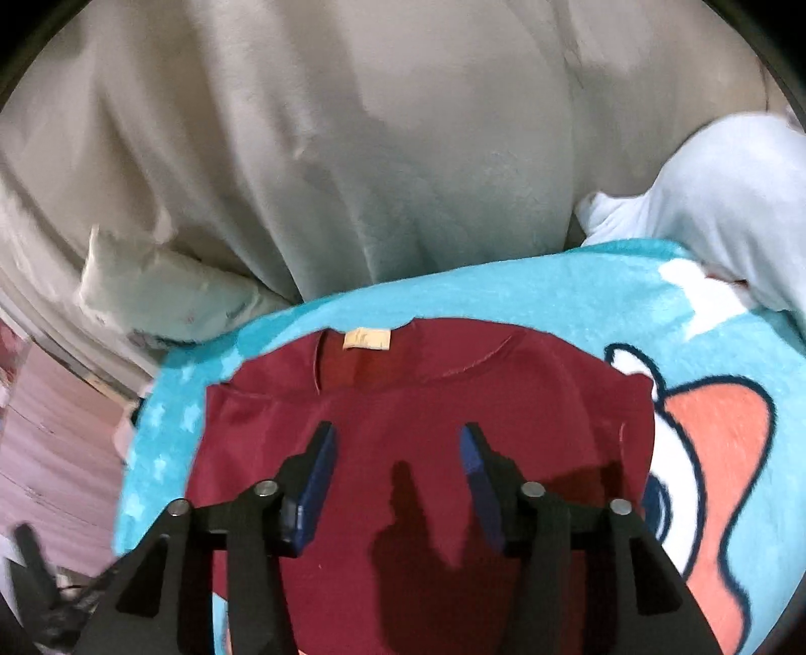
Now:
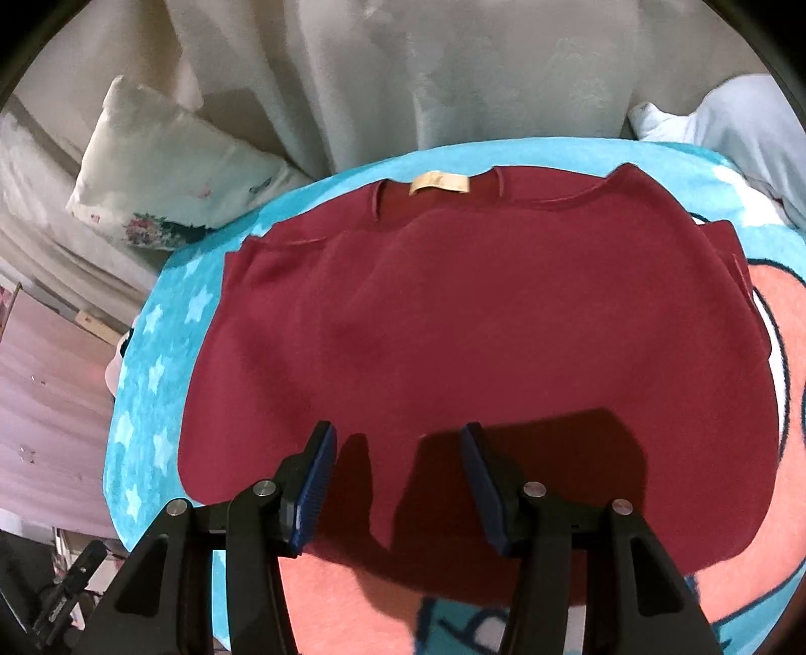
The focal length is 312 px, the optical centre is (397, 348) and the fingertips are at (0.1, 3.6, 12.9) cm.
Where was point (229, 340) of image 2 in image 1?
[212, 465]
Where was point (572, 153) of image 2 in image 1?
[494, 289]
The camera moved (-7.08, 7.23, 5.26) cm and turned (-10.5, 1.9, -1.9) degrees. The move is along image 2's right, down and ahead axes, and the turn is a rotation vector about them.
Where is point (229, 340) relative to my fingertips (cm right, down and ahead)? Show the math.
Match in image 1: (212, 465)
Lens distortion: too large to triangulate
Depth by eye ~ 20.9 cm
Right of the camera ~ -12.7 cm
Down from the camera ~ -0.6 cm
From the fingertips = (right, down, depth) - fingertips = (-12.7, -0.6, 20.9) - (0.1, 3.6, 12.9) = (-12.8, -4.2, 8.0) cm
Between the fingers? no
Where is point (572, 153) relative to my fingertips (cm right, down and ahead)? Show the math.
Match in image 1: (494, 289)
Lens distortion: too large to triangulate
Depth by eye ~ 19.9 cm
Right of the camera ~ 15.1 cm
Down from the camera ~ -16.8 cm
From the fingertips = (right, down, depth) - fingertips = (15.1, -16.8, 19.9) - (0.1, 3.6, 12.9) = (15.0, -20.4, 7.0) cm
Between the fingers? no
